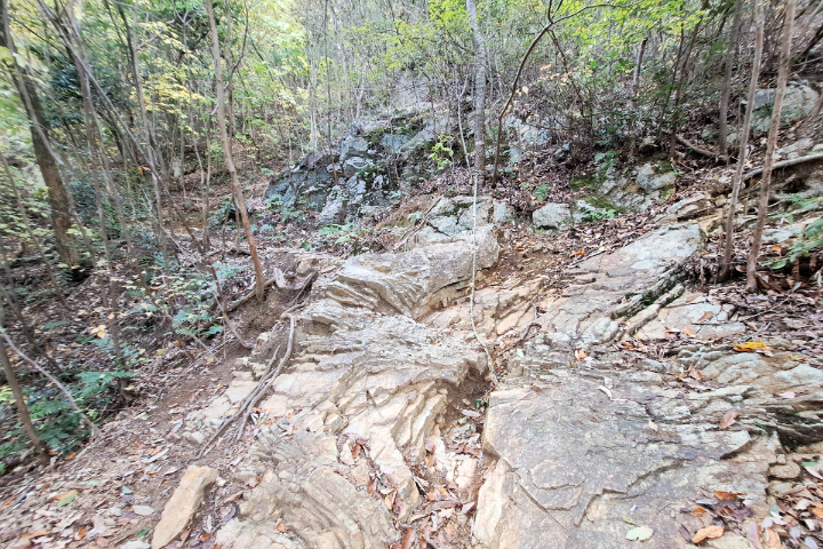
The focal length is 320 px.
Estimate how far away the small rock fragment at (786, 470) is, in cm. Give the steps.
Edge pixels: (768, 471), (800, 470)
Actual span ≈ 20.8 cm
Span in pixels = √((800 − 768)² + (471 − 470)²) = 32 px
Depth = focal length × actual span ÷ span in pixels = 320 × 20.8 ÷ 32 = 208.0 cm
